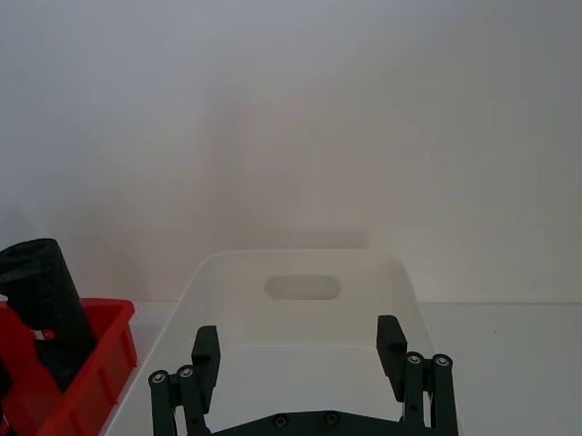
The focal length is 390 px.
<question>Can you tell if pixel (338, 42) is more than 50cm away from the camera? Format: JSON</question>
<answer>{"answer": false}</answer>
<question>Compare the depth of pixel (116, 38) and pixel (463, 267); which is closer to the camera? Format: JSON</question>
<answer>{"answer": "pixel (116, 38)"}</answer>
<question>Is pixel (417, 83) further away from the camera than pixel (78, 209)? Format: JSON</question>
<answer>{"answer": false}</answer>
<question>What's the z-distance of pixel (573, 131) from the camera? Give it in cm. Format: JSON</question>
<answer>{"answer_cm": 38.0}</answer>
<question>I'd like the distance from the camera to pixel (65, 152). Give it in cm. Format: JSON</question>
<answer>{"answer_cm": 43.7}</answer>
<question>Pixel (116, 38) to pixel (65, 152), how far? Give it in cm. Format: JSON</question>
<answer>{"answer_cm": 14.4}</answer>
<question>Give the 3D distance separating pixel (338, 42) and pixel (417, 83). Give it in cm. Format: JSON</question>
<answer>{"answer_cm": 8.6}</answer>
